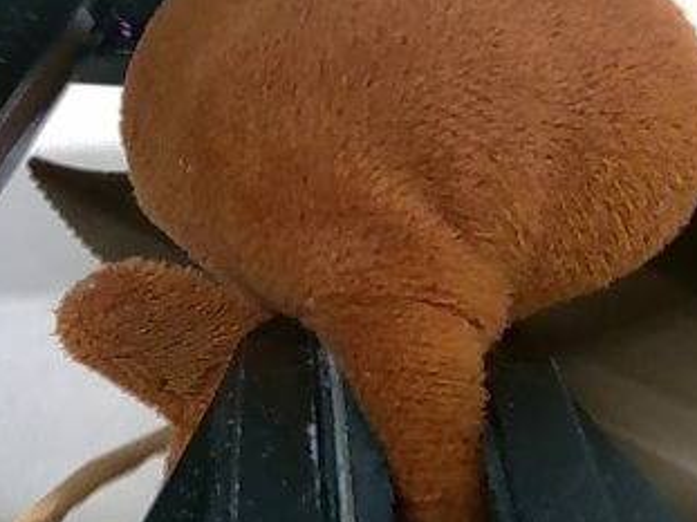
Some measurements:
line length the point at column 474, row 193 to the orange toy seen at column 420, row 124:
0.7 cm
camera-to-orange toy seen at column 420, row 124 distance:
7.5 cm
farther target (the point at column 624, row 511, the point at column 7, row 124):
the point at column 7, row 124
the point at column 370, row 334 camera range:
7.2 cm
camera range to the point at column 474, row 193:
7.6 cm
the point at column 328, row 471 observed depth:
6.5 cm
